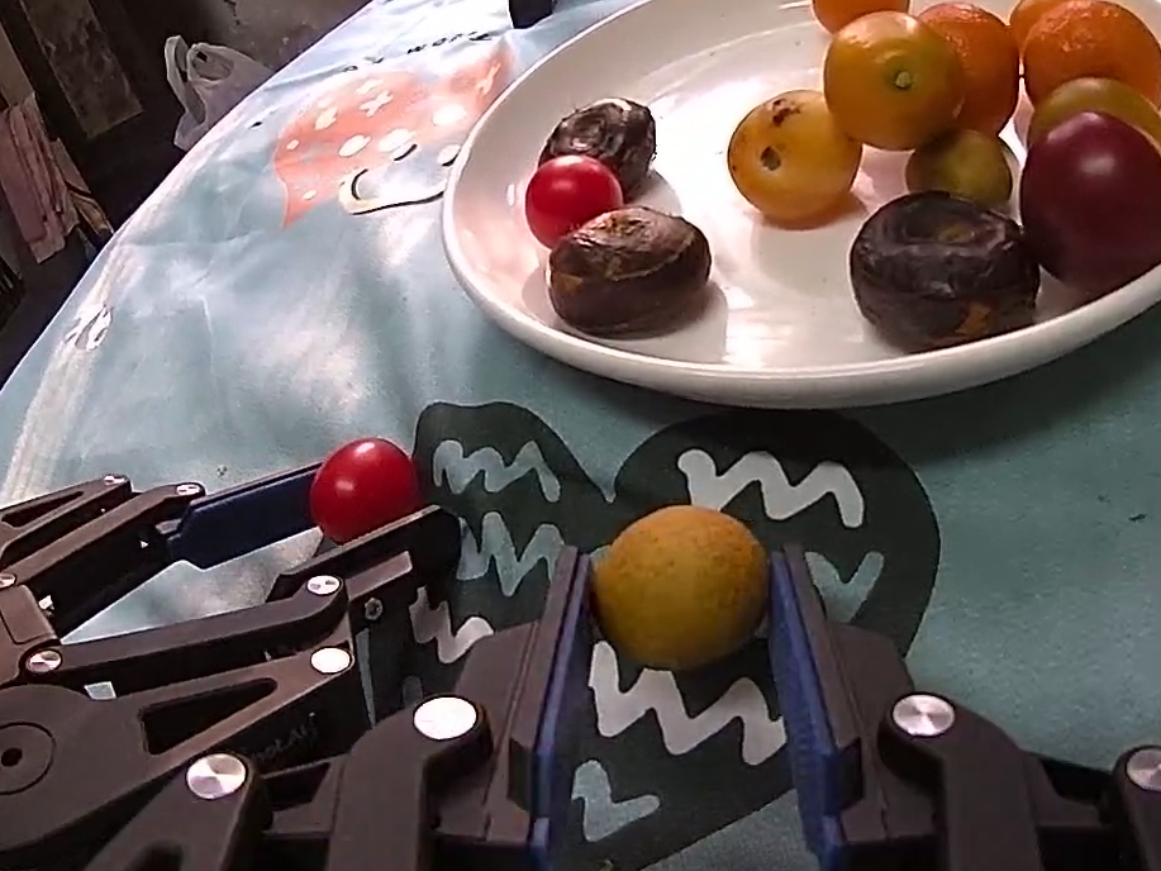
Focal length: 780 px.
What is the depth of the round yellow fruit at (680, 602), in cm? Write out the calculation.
True size ≈ 2.6 cm
Edges: (680, 505), (680, 671)
Size in the image = 671 - 505 = 166 px
Depth = focal length × true size / size in the image = 780 × 2.6 / 166 = 12.2 cm
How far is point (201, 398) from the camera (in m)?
0.27
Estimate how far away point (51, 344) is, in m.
0.35
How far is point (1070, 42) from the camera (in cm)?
18.9
